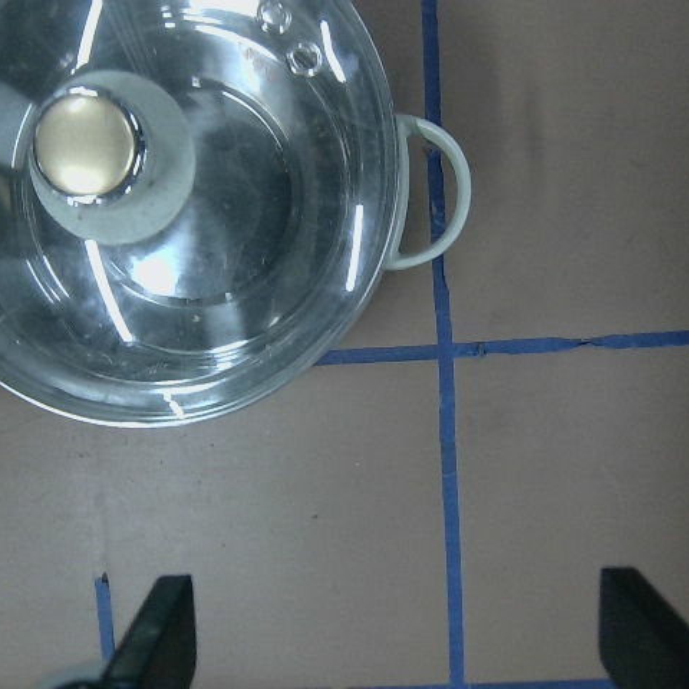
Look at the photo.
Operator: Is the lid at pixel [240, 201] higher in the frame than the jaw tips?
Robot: Yes.
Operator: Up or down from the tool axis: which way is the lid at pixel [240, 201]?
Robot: Go up.
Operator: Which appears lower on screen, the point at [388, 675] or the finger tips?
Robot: The point at [388, 675] is lower in the photo.
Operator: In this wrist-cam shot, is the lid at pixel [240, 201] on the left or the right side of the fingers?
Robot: Left, judging by the image.
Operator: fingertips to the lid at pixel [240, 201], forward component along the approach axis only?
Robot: It's 244 millimeters.
